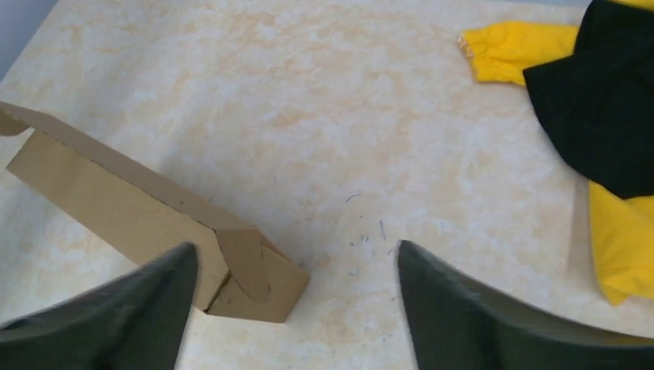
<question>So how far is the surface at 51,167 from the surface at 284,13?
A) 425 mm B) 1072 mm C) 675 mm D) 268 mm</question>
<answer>A</answer>
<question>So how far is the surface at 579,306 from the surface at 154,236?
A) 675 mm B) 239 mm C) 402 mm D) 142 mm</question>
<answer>C</answer>
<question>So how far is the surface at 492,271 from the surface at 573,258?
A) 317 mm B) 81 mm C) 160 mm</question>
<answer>B</answer>
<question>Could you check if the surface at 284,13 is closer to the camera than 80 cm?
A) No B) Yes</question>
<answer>B</answer>
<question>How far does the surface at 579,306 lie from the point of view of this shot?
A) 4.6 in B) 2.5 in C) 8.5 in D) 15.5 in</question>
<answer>D</answer>
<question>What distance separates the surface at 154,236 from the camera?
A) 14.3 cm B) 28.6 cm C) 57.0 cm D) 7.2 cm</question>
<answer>B</answer>
